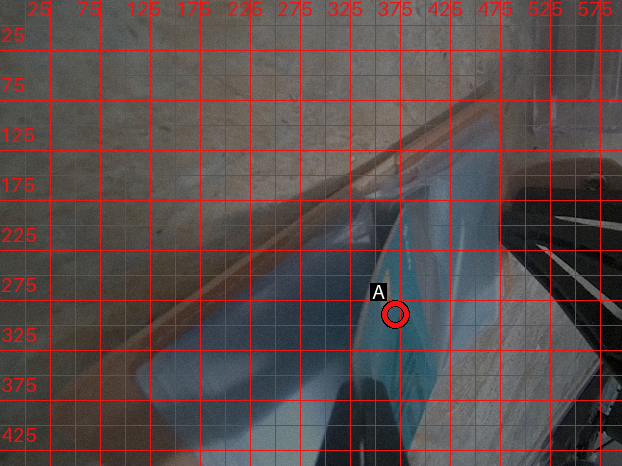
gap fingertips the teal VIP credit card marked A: 1 inch
